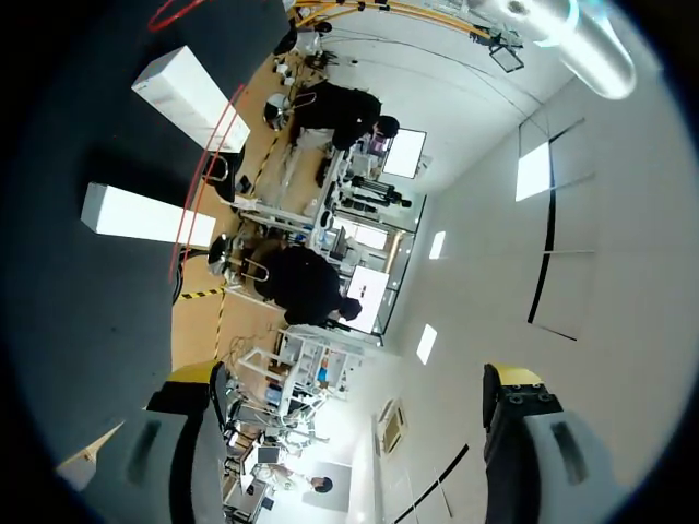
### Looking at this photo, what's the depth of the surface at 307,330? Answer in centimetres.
The surface at 307,330 lies at roughly 487.9 cm from the camera.

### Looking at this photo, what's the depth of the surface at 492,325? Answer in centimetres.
The surface at 492,325 lies at roughly 200.7 cm from the camera.

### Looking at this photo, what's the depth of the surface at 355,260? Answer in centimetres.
The surface at 355,260 lies at roughly 359.4 cm from the camera.

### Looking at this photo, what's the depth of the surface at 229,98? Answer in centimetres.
The surface at 229,98 lies at roughly 39.0 cm from the camera.

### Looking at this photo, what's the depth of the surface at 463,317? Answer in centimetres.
The surface at 463,317 lies at roughly 269.9 cm from the camera.

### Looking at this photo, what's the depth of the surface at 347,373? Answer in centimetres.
The surface at 347,373 lies at roughly 457.2 cm from the camera.

